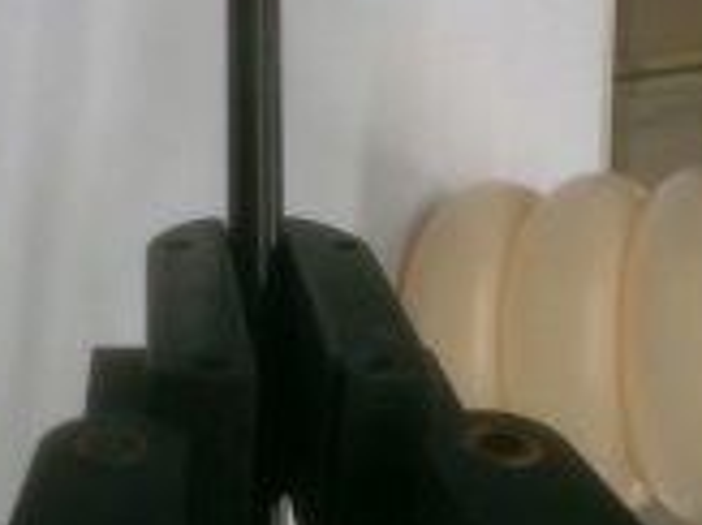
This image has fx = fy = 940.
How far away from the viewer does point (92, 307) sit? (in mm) 183
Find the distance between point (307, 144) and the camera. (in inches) 10.0
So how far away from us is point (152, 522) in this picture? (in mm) 60
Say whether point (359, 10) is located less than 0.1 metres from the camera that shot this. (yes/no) no
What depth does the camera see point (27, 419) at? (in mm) 167
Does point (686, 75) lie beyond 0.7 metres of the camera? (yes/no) yes
